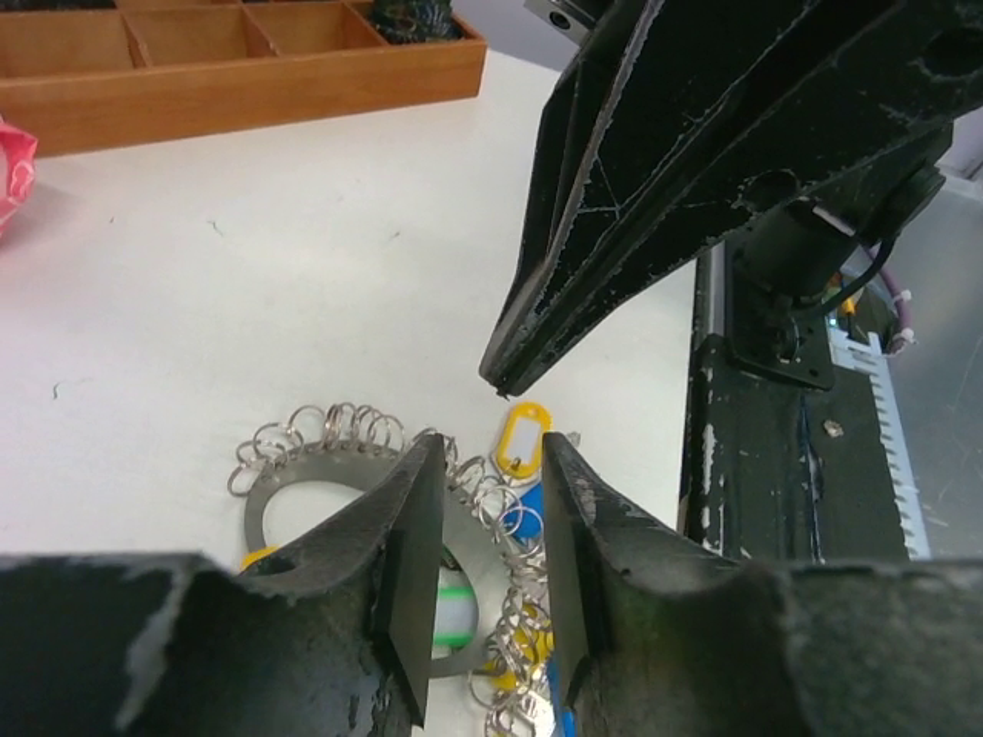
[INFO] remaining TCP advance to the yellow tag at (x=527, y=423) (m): 0.102
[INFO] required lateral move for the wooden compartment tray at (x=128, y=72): left
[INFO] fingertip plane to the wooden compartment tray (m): 0.297
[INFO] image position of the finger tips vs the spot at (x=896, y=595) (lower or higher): higher
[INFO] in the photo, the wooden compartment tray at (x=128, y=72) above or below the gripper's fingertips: above
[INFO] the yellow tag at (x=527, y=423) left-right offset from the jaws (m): 0.017 right
